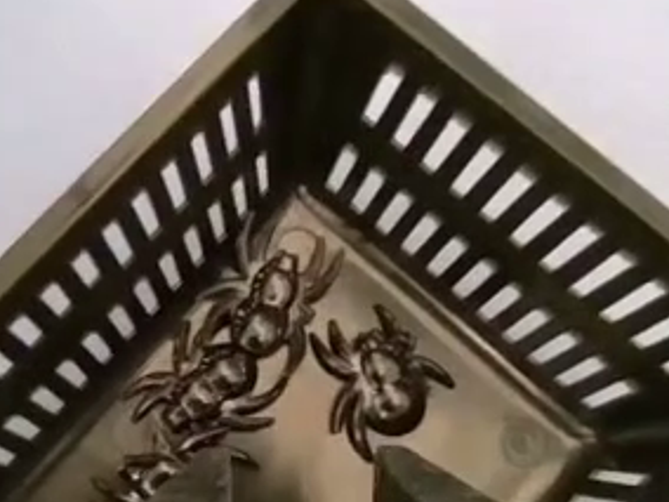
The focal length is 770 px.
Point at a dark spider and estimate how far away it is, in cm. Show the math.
Position in the image: (375, 364)
Edges: (328, 337), (413, 428)
Size in pixels = sqrt((413 - 328)**2 + (428 - 337)**2) = 125 px
Real size ~ 2.6 cm
Depth = focal length * real size / size in pixels = 770 * 2.6 / 125 = 16.0 cm
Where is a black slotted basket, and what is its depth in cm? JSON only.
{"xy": [338, 107], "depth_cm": 14.0}
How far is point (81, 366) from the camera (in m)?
0.146
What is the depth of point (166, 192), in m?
0.126
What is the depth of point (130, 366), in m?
0.158
